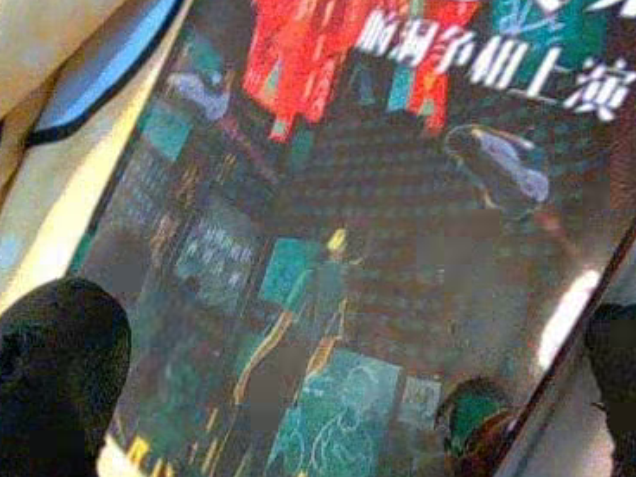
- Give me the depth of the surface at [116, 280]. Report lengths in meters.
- about 0.187 meters
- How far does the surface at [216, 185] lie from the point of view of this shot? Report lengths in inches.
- about 6.5 inches
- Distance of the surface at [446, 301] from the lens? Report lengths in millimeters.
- about 115 millimeters
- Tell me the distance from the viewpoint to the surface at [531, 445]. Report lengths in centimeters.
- about 11.6 centimeters
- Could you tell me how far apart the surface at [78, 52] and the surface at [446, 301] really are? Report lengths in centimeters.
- about 15.1 centimeters
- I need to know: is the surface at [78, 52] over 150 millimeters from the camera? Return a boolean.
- true
